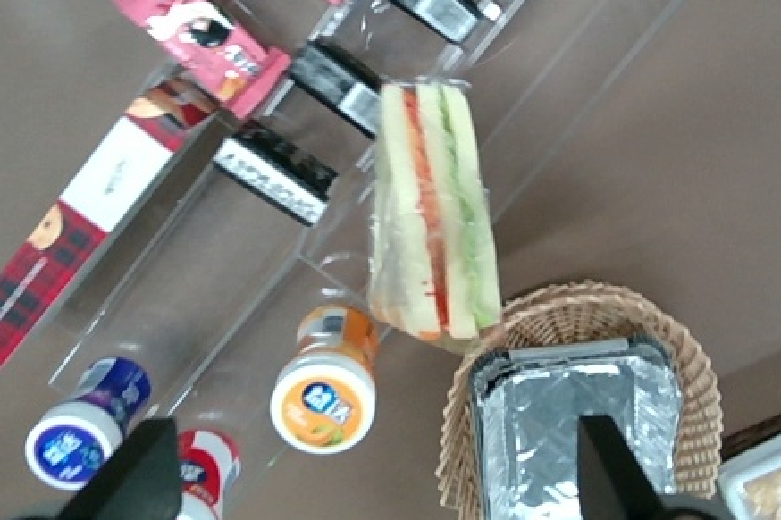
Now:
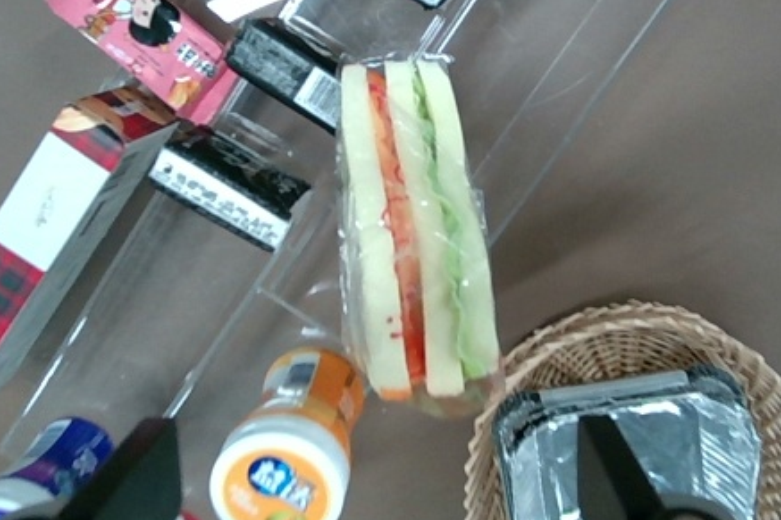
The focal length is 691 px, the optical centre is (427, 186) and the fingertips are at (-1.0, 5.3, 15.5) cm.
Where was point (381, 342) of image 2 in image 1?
[419, 298]
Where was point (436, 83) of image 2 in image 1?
[457, 103]
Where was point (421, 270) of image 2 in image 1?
[446, 248]
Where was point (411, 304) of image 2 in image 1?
[439, 272]
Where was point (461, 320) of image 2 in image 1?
[475, 286]
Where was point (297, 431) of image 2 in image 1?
[341, 364]
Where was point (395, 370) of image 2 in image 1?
[429, 319]
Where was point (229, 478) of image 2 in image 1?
[287, 397]
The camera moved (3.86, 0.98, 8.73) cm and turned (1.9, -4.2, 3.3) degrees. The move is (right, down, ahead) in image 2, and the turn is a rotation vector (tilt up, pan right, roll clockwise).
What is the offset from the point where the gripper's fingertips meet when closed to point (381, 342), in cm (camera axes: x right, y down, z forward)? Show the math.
Same point in image 1: (419, 298)
Lens distortion: small
Corrected for the turn = (419, 298) rotated by (-1.9, 4.2, -3.3) degrees = (477, 321)
Parallax in x = 477 - 381 = 96 px
Pixels from centre = 477 - 427 = 50 px
Depth = (focal length * move right - pixels from centre * move ahead) / parallax = (691 * 3.86 - 50 * 8.73) / 96 = (2667.26 - 436.5) / 96 = 2230.76 / 96 = 23.2 cm
Right of the camera = (x - centre x) * depth / focal length = (381 - 427) * 23.2 / 691 = -1.5 cm
Down from the camera = (y - centre y) * depth / focal length = (342 - 186) * 23.2 / 691 = 5.2 cm
From the fingertips = (right, down, depth) - fingertips = (-1.5, 5.2, 23.2) - (-1.0, 5.3, 15.5) = (-0.5, -0.1, 7.7) cm
Between the fingers? no
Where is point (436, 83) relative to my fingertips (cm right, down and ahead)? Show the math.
Same point in image 1: (457, 103)
Lens distortion: small
Corrected for the turn = (457, 103) rotated by (-1.9, 4.2, -3.3) degrees = (504, 123)
Parallax in x = 504 - 436 = 68 px
Pixels from centre = 504 - 427 = 77 px
Depth = (focal length * move right - pixels from centre * move ahead) / parallax = (691 * 3.86 - 77 * 8.73) / 68 = (2667.26 - 672.21) / 68 = 1995.05 / 68 = 29.3 cm
Right of the camera = (x - centre x) * depth / focal length = (436 - 427) * 29.3 / 691 = 0.4 cm
Down from the camera = (y - centre y) * depth / focal length = (83 - 186) * 29.3 / 691 = -4.4 cm
From the fingertips = (right, down, depth) - fingertips = (0.4, -4.4, 29.3) - (-1.0, 5.3, 15.5) = (1.4, -9.7, 13.8) cm
Between the fingers? no
